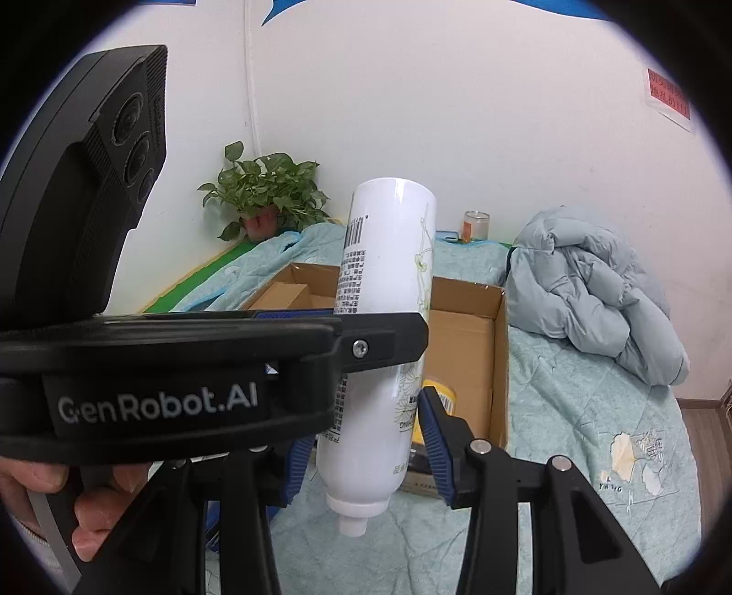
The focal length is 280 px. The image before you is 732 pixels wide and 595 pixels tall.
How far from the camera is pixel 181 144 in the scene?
0.63m

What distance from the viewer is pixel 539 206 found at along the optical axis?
2.355ft

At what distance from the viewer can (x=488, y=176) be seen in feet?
2.44

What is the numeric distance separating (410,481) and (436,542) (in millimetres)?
81

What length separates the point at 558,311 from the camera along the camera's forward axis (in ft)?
1.33

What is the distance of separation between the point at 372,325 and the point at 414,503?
266 mm

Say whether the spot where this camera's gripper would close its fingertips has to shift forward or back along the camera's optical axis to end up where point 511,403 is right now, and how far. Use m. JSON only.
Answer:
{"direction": "forward", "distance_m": 0.214}

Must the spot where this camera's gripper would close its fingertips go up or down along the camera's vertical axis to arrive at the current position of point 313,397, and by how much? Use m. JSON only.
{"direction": "up", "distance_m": 0.019}

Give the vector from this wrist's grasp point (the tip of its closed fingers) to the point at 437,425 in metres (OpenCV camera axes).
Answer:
(0.023, 0.002, -0.041)

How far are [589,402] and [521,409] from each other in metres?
0.12

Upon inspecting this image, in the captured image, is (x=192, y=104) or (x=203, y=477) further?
(x=192, y=104)

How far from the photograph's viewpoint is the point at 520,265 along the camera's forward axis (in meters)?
0.48

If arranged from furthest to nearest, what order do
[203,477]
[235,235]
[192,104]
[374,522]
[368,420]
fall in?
[235,235] > [192,104] > [374,522] > [368,420] > [203,477]

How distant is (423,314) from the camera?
112 mm

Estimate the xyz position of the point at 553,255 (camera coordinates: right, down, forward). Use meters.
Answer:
(0.339, -0.103, 0.422)

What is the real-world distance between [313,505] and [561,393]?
1.195 feet

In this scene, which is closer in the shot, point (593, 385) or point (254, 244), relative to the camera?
point (593, 385)

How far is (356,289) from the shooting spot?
0.11 metres

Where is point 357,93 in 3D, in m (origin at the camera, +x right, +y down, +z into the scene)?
(-0.028, -0.717, 0.718)

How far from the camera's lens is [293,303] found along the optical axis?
1.562 ft

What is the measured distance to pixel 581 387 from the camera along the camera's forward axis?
33.3cm

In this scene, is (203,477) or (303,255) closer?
(203,477)

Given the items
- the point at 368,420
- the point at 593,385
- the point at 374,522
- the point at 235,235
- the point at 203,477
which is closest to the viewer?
the point at 203,477

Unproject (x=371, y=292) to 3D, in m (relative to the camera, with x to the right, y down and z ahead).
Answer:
(0.002, -0.008, 0.106)

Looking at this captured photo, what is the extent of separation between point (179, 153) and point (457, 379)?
3.182ft

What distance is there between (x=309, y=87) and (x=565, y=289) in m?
0.97

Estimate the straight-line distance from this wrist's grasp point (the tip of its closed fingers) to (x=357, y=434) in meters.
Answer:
0.03
